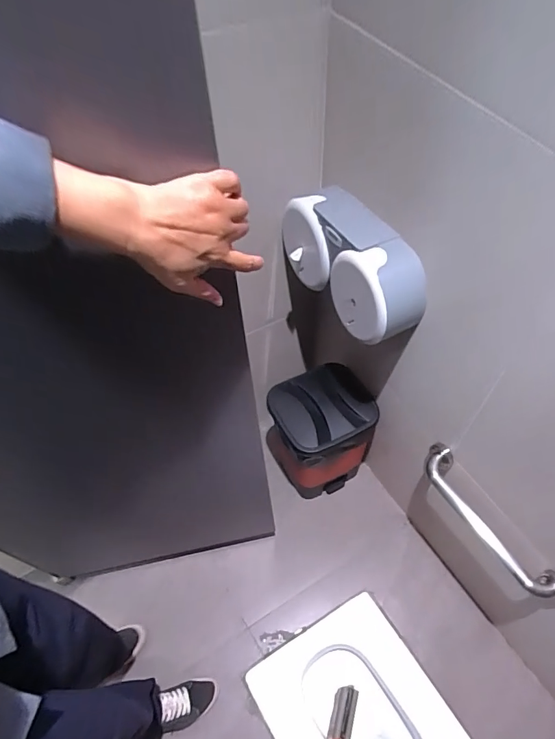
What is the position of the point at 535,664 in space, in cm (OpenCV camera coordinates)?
(70.0, 79.3, 94.0)

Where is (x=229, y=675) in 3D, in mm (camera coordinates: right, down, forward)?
(-128, 819, 1012)

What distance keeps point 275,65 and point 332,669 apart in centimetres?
138.6

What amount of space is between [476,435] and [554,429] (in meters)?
0.157

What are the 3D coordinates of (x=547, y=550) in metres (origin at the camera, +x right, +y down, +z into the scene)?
(0.581, 0.387, 0.795)

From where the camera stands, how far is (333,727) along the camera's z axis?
34.77 inches

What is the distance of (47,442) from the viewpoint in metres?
0.919

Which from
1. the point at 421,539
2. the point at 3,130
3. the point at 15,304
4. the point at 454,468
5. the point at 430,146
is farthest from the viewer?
the point at 421,539

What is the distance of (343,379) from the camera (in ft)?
4.029

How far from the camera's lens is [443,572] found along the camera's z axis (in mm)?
1113

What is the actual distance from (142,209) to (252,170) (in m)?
0.646

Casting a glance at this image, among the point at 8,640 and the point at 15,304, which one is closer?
the point at 8,640

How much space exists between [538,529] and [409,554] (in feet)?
1.484

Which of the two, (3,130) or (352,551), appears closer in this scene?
(3,130)

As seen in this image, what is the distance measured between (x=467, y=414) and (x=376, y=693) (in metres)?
0.914

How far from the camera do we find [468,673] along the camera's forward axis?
0.964 meters

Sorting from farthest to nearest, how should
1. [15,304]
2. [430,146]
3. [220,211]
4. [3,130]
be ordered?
[430,146]
[15,304]
[220,211]
[3,130]

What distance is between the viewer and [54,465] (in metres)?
0.947

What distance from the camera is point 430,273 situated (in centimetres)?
108.7

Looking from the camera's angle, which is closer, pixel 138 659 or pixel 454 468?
pixel 454 468

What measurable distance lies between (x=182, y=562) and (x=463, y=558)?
829mm

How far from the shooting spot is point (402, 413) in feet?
3.440

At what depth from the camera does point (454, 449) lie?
36.83 inches
